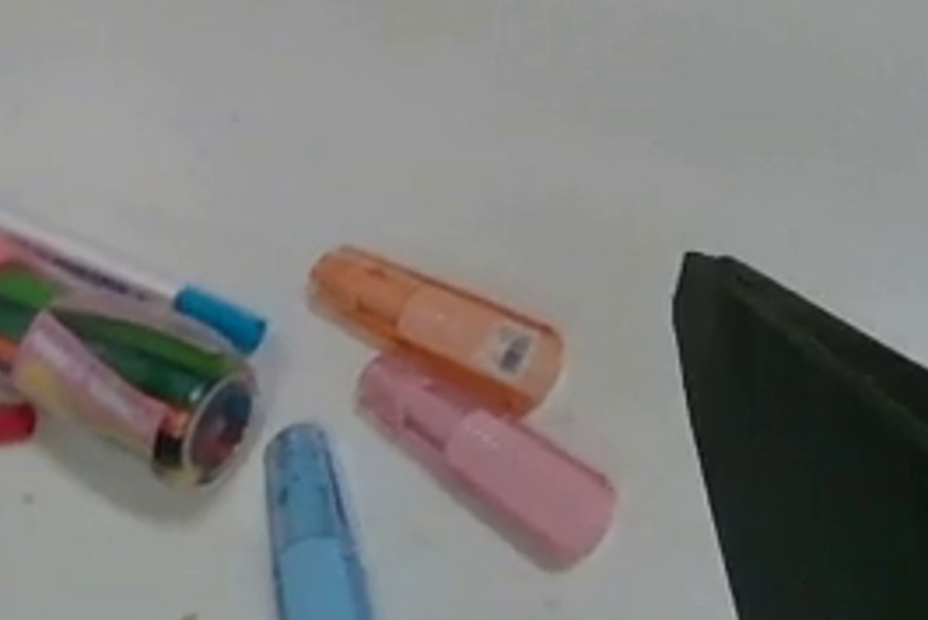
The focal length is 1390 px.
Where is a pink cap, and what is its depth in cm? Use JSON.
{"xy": [523, 478], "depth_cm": 38.5}
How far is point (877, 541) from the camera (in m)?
0.096
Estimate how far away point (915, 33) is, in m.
0.437
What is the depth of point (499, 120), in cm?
46.3
